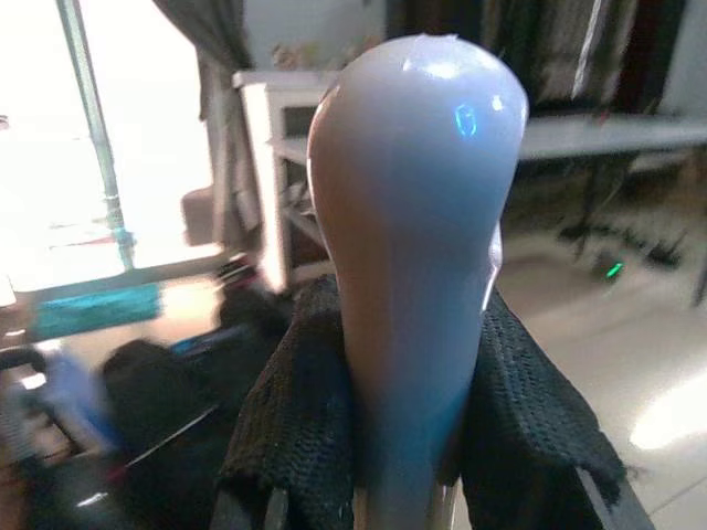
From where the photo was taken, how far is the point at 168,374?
0.856 m

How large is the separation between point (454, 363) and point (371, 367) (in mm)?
11

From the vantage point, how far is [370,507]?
0.262ft

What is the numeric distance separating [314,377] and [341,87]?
4.0 centimetres

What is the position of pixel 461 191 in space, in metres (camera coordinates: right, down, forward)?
(0.013, -0.009, 0.056)

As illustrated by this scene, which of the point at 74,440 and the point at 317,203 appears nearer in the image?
the point at 317,203

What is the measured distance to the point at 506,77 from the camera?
6.1 cm

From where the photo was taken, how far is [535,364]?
64mm

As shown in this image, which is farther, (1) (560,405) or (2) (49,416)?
(2) (49,416)

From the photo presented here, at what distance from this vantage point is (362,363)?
0.208 feet

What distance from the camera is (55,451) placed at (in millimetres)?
723

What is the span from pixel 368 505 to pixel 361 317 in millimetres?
40

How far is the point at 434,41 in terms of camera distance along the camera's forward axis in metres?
0.062

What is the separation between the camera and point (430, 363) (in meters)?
0.060

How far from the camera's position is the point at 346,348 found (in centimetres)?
6.6

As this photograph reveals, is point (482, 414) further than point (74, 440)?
No

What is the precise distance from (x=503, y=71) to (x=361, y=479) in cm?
6.7

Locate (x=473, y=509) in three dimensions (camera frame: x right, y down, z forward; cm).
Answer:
(1.7, 3.5, 6.5)

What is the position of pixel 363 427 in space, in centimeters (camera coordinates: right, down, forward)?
(0.1, 2.5, 6.9)

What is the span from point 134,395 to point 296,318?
86.7cm

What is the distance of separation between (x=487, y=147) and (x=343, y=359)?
36 mm
